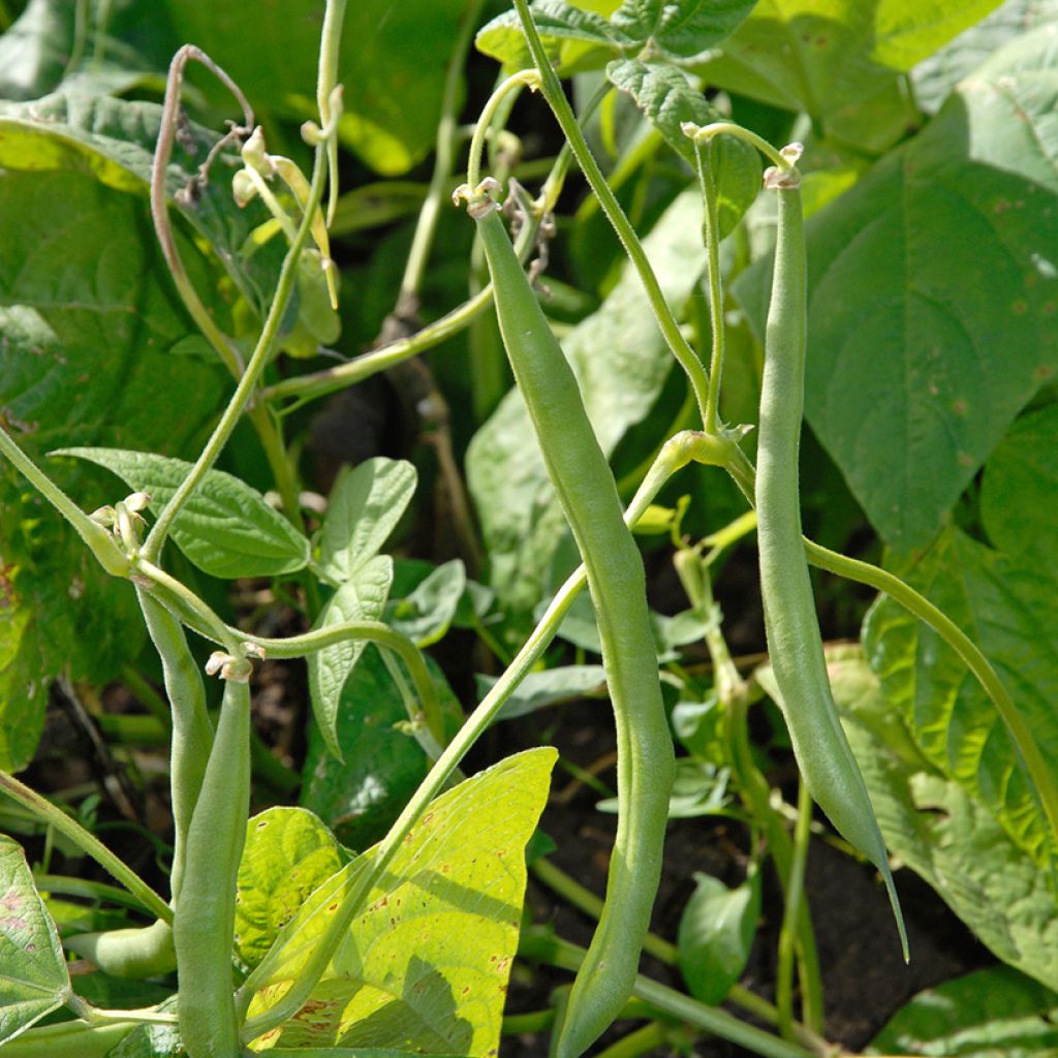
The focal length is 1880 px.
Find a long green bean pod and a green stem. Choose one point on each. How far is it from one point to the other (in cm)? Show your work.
Long green bean pod: pixel (788, 561), depth ≈ 28.9 cm
Green stem: pixel (448, 764), depth ≈ 29.3 cm
Difference in the image plane ≈ 6.1 cm
Depth difference = 29.3 - 28.9 = 0.4 cm
Distance = √(difference in the image plane² + depth difference²) = √(6.1² + 0.4²) = 6.1 cm
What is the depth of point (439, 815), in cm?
30.7
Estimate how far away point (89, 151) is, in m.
0.403
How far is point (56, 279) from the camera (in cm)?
40.7
